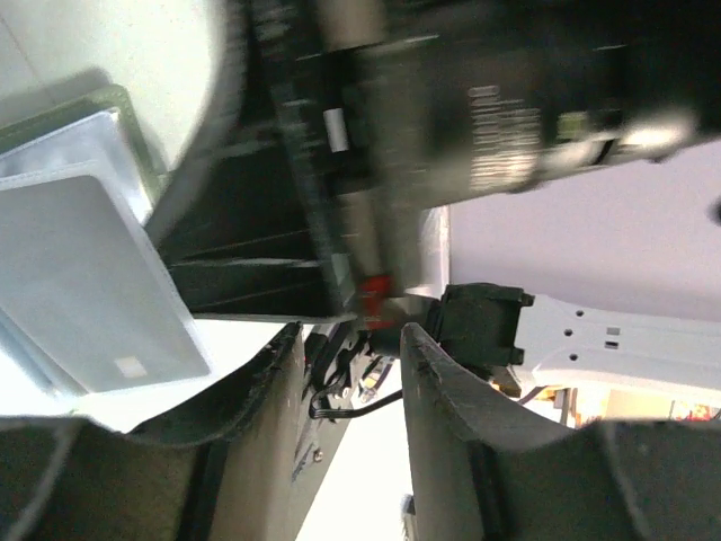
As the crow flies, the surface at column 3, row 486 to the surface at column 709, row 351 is 15.3 in.
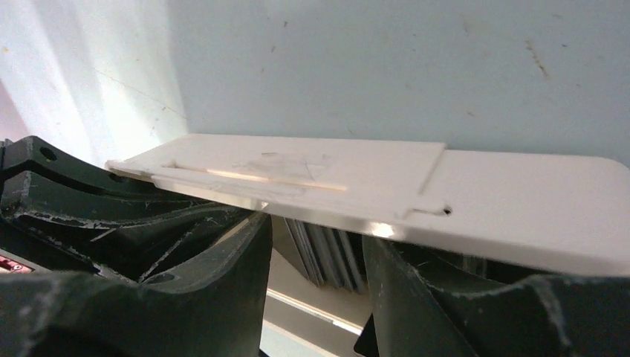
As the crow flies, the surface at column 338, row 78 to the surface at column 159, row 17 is 5.0 in.
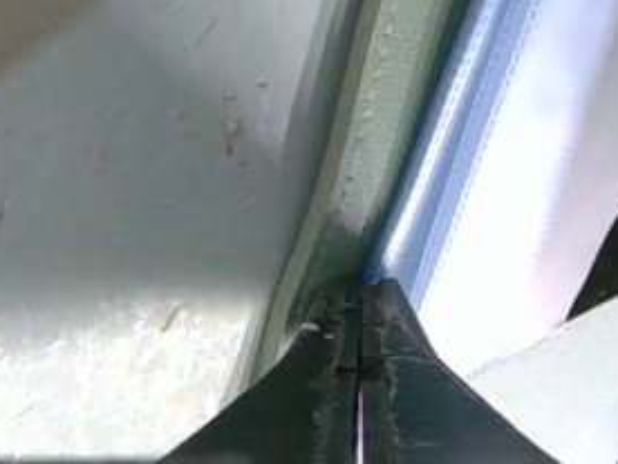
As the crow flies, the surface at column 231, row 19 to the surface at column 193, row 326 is 1.9 in.
